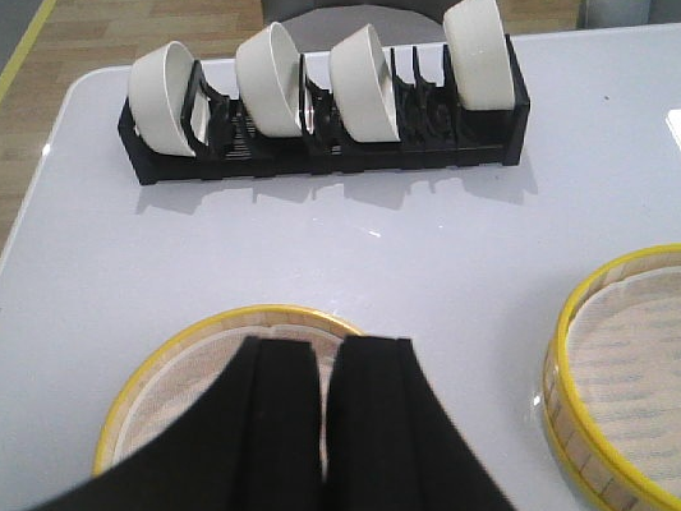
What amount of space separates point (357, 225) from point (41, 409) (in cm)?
32.1

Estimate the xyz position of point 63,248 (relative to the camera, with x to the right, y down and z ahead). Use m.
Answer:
(-0.276, -0.007, 0.621)

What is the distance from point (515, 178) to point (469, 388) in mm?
246

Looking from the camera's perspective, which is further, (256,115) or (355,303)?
(256,115)

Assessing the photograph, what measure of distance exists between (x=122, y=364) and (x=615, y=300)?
0.407 metres

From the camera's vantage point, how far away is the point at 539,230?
599 mm

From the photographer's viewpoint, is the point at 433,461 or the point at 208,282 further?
the point at 208,282

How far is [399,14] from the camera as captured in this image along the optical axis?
54.90 inches

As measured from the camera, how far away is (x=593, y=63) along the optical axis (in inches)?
29.66

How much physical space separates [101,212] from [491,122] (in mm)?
414

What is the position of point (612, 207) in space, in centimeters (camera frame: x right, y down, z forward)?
(26.1, -4.6, 61.1)

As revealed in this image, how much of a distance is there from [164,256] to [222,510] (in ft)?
1.847

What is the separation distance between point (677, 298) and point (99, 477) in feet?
1.710

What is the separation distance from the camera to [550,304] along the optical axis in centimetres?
54.6

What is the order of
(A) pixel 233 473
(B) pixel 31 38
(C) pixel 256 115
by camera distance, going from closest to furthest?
(A) pixel 233 473, (C) pixel 256 115, (B) pixel 31 38

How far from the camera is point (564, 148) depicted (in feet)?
2.186

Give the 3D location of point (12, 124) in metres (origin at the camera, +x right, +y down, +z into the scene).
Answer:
(-1.137, -0.454, 2.148)

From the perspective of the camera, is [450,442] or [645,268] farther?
[645,268]

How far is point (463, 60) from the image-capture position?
23.07 inches

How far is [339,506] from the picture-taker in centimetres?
7.5

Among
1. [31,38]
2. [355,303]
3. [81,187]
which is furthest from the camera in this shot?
[31,38]

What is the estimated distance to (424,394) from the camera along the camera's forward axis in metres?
0.098

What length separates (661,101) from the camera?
0.703 metres
